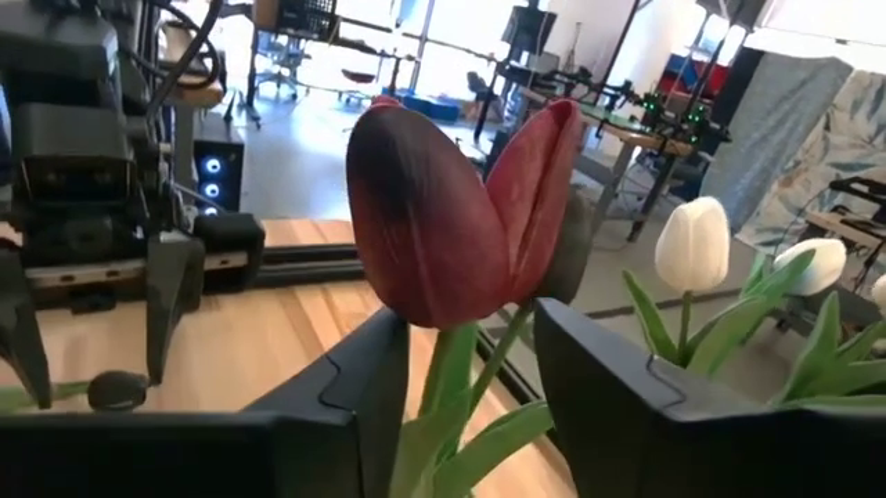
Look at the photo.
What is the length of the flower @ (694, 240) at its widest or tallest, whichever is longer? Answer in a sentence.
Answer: That's around 4.5 centimeters.
